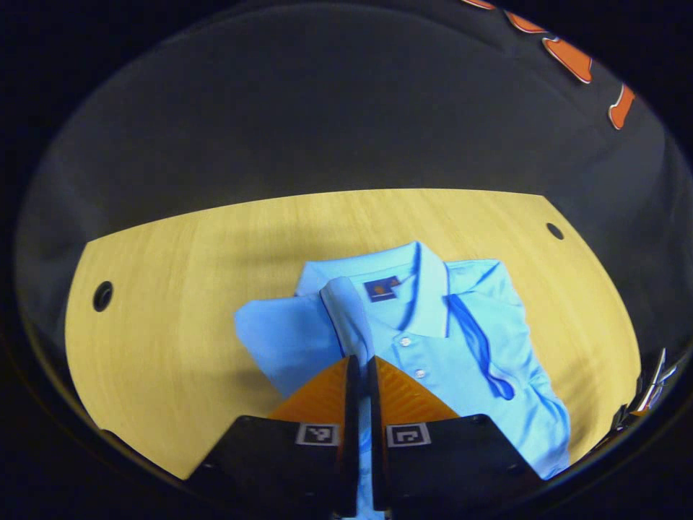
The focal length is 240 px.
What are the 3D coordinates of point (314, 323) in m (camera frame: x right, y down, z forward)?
(-0.029, 0.064, 0.196)

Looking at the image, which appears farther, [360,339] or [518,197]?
[518,197]

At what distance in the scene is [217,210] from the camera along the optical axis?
11.91 inches

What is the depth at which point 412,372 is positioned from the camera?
0.581 feet

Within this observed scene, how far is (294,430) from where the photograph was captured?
60mm

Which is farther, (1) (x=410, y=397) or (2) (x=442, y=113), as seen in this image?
(2) (x=442, y=113)

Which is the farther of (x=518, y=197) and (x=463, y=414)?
(x=518, y=197)

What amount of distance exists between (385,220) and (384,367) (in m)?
0.227

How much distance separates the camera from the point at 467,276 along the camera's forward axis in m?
0.242

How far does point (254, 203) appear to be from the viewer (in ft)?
1.031

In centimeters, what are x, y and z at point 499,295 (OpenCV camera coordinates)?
(17.7, 4.7, 22.4)

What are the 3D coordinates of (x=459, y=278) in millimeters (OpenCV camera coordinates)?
(128, 23, 239)

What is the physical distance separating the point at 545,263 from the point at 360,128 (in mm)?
363

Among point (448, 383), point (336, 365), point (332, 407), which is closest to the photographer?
point (332, 407)

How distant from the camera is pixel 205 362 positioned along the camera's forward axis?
174mm

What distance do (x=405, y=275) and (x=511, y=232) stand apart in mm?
239

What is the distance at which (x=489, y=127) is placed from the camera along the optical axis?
0.743 ft

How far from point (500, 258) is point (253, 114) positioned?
0.373 metres

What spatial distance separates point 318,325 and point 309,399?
10.5cm

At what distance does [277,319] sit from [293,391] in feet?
0.244

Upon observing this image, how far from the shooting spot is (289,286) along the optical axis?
0.235 metres

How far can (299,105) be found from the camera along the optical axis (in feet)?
0.608

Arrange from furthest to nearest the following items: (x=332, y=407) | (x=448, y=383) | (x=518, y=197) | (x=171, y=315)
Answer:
(x=518, y=197)
(x=171, y=315)
(x=448, y=383)
(x=332, y=407)
